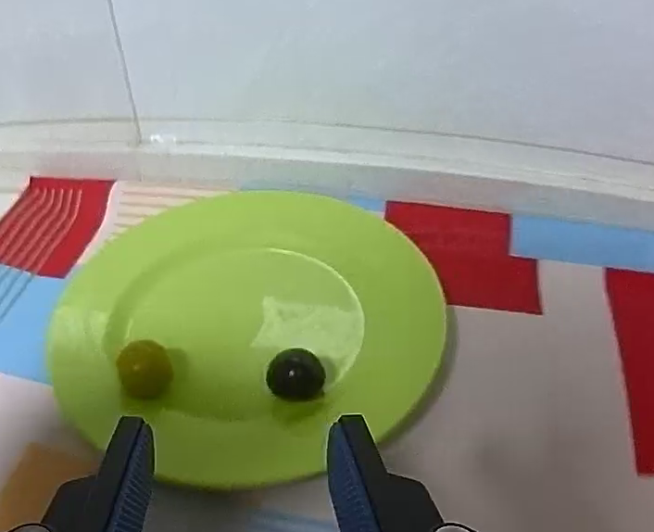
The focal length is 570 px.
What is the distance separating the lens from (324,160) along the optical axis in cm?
37.8

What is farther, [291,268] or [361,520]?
[291,268]

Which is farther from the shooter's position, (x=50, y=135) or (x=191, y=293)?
(x=50, y=135)

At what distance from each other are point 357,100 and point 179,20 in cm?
12.8

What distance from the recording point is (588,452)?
0.823ft

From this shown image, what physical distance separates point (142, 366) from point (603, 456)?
233mm

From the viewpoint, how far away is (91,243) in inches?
15.03

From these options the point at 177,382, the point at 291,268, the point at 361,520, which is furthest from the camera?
the point at 291,268

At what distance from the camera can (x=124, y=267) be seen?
0.338 meters

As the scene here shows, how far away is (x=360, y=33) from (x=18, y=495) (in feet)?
1.054

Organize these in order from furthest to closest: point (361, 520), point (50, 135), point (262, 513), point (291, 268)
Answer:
point (50, 135), point (291, 268), point (262, 513), point (361, 520)

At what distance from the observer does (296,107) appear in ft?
1.219

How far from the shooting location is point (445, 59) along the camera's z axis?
331 mm

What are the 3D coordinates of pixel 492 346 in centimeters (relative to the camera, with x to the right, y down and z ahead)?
(9.3, 4.3, 30.6)

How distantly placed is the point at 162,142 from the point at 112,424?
23.0 centimetres

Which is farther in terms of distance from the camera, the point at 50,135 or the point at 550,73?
the point at 50,135

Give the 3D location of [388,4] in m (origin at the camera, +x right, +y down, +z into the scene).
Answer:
(0.041, -0.154, 0.314)

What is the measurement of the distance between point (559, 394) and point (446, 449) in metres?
0.072

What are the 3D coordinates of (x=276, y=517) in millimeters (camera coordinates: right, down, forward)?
(-19, 109, 231)

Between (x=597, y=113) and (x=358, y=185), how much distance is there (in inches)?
6.66

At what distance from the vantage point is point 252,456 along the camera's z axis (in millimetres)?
241

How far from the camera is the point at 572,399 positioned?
10.85 inches

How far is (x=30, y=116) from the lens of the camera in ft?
1.356
